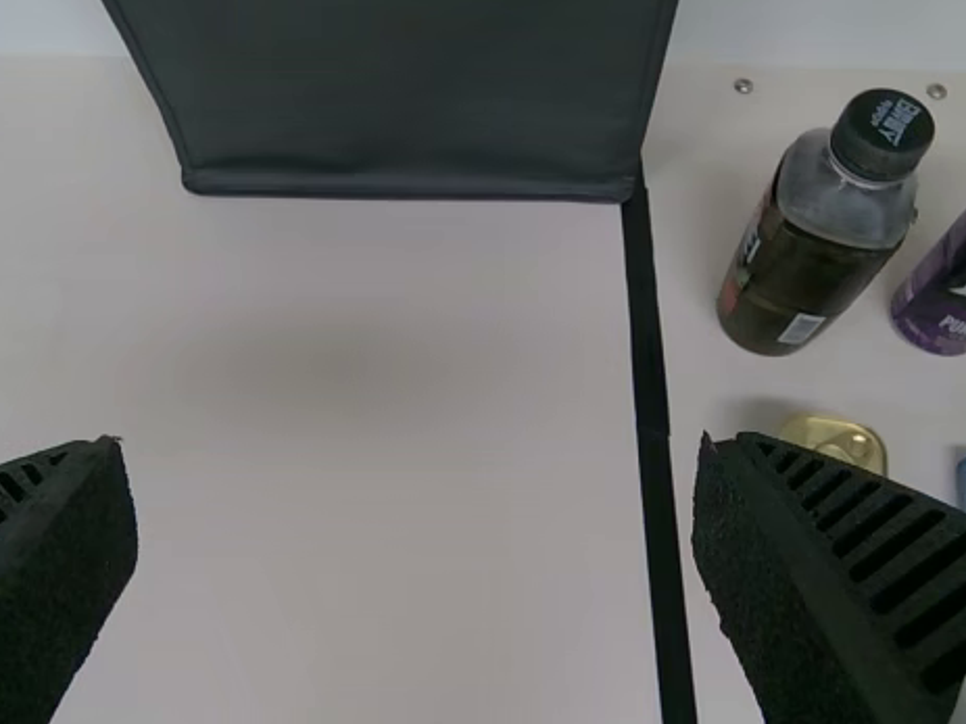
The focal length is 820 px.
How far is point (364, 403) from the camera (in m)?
0.48
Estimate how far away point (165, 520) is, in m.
0.45
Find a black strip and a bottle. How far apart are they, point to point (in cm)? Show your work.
Black strip: at (660, 562), depth ≈ 44.5 cm
Bottle: at (835, 213), depth ≈ 38.5 cm
Gap across the image ≈ 18.9 cm
Depth gap = 44.5 - 38.5 = 6.0 cm
Distance = √(gap across the image² + depth gap²) = √(18.9² + 6.0²) = 19.8 cm
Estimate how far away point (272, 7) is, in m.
0.42
